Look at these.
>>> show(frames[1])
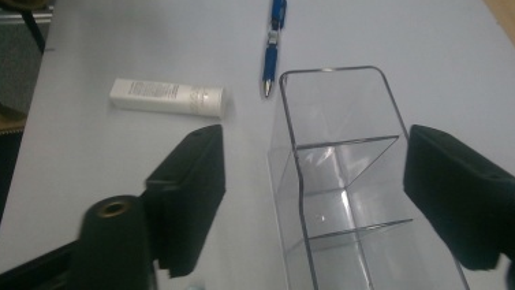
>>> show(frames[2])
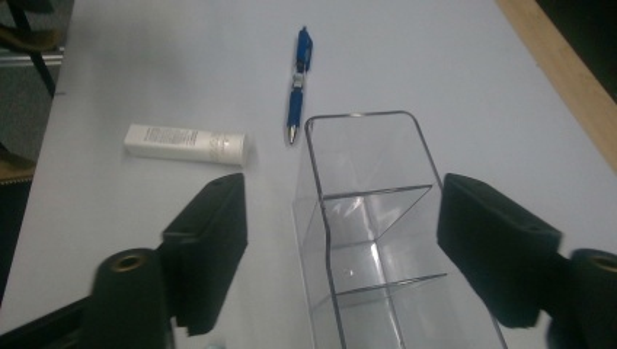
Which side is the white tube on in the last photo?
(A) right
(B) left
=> (B)
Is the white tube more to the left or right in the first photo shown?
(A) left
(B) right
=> (A)
